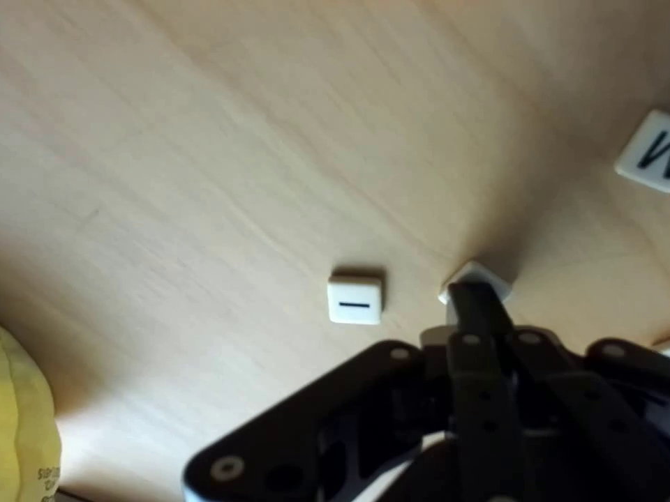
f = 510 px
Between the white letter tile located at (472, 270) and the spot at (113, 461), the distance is 22.0 cm.
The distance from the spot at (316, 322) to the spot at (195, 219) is 5.6 cm.
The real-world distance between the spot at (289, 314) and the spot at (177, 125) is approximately 7.6 cm.
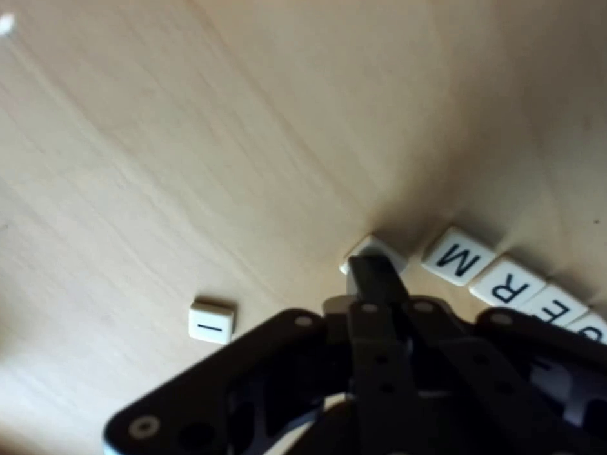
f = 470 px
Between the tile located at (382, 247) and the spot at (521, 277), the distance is 4.9 cm.
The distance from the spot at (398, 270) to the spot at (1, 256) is 16.5 cm.
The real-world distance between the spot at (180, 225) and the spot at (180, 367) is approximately 8.4 cm.
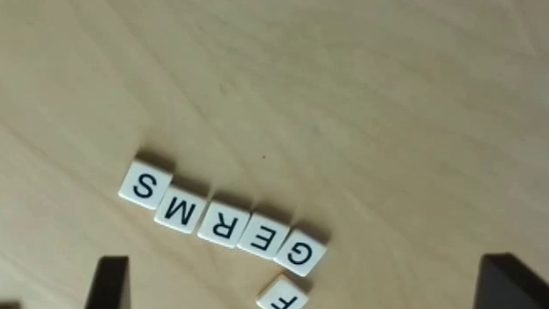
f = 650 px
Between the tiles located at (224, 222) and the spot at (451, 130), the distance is 10.5 cm.
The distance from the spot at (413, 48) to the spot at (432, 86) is 1.9 cm.
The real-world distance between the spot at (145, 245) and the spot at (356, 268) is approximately 10.0 cm.
